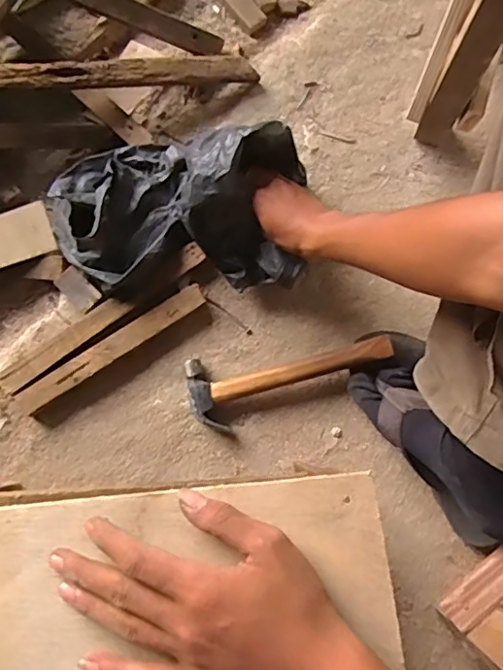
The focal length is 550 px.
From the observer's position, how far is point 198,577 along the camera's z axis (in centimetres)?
30.5

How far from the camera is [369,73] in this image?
0.751 m

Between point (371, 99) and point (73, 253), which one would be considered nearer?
point (73, 253)

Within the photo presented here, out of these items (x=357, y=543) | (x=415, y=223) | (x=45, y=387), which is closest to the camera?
(x=357, y=543)

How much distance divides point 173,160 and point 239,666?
56.6 centimetres

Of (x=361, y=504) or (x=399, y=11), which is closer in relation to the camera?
(x=361, y=504)

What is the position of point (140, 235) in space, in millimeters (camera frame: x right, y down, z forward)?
(-140, -125, 681)

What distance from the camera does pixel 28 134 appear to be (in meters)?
0.684

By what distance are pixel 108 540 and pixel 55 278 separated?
17.14 inches

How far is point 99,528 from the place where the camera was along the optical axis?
1.098 ft

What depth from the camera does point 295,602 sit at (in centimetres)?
30.5

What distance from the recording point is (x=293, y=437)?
672 mm

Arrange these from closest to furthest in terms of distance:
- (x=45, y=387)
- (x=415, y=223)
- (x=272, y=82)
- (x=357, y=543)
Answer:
(x=357, y=543), (x=415, y=223), (x=45, y=387), (x=272, y=82)

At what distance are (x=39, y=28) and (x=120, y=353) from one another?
48.9 cm

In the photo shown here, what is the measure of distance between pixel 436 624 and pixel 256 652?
435 mm

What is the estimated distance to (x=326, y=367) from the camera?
2.149 ft

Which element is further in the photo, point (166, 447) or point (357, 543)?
point (166, 447)

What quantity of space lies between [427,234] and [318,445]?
1.105ft

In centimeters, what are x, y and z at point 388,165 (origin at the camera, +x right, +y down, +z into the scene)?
(18.3, -22.7, 72.7)

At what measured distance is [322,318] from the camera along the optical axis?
703 mm

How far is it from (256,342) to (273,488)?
1.137 feet

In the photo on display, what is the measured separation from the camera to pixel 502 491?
21.25 inches

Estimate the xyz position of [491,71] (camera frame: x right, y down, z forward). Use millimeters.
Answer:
(285, -313, 643)
